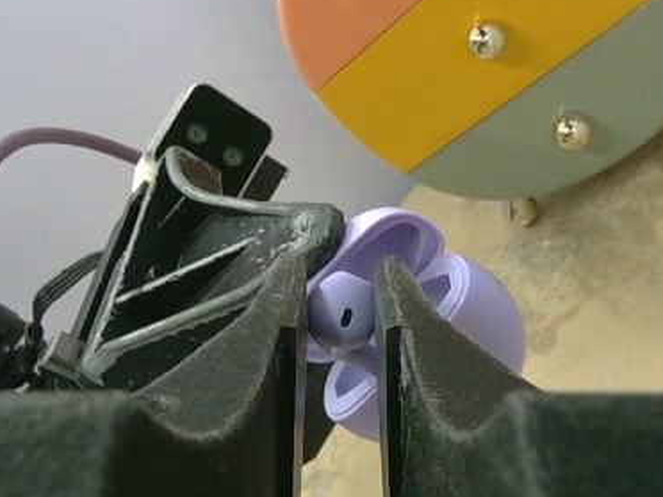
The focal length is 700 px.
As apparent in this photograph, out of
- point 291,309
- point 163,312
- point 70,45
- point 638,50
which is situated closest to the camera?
point 291,309

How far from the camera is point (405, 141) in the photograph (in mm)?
441

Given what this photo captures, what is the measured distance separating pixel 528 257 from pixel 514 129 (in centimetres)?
9.6

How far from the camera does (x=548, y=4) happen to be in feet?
1.176

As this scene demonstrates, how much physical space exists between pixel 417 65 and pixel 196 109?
16.0 centimetres

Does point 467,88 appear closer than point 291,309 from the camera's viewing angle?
No

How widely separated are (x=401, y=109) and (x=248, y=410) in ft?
1.215

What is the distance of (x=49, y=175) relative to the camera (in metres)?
0.655

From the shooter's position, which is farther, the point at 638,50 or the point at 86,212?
the point at 86,212

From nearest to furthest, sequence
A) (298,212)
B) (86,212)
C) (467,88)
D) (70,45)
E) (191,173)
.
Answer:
(298,212) < (191,173) < (467,88) < (70,45) < (86,212)

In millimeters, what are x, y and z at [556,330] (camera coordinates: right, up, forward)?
(130, -47, 403)

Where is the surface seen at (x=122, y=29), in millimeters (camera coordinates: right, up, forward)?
(-190, 199, 626)

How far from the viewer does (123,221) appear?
247 mm

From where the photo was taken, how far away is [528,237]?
480 millimetres

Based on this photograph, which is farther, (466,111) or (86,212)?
(86,212)

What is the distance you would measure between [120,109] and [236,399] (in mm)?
619

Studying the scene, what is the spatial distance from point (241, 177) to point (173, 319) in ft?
0.449

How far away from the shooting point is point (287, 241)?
0.167 metres

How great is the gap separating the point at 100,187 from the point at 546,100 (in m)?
0.438

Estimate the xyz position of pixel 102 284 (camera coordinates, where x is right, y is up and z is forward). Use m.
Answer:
(-0.073, -0.011, 0.226)

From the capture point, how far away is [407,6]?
37.7 cm

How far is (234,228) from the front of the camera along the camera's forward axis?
0.668 feet

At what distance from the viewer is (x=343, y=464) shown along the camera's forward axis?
0.489 meters
